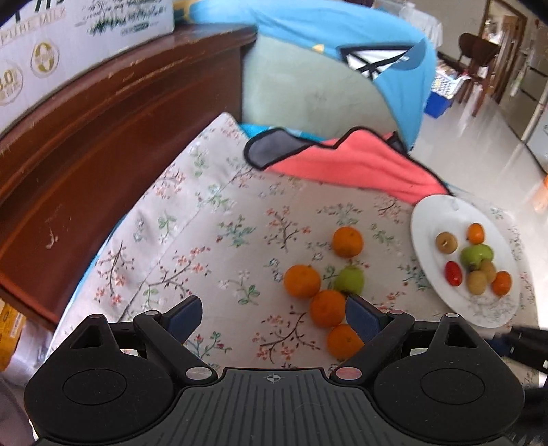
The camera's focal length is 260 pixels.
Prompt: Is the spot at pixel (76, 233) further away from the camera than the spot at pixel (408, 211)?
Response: nope

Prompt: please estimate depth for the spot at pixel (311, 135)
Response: ~42.6 cm

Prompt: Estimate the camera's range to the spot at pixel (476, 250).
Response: ~24.3 cm

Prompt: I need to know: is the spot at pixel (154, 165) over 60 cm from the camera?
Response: nope

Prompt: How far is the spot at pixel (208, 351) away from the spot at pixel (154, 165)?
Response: ~20.7 cm

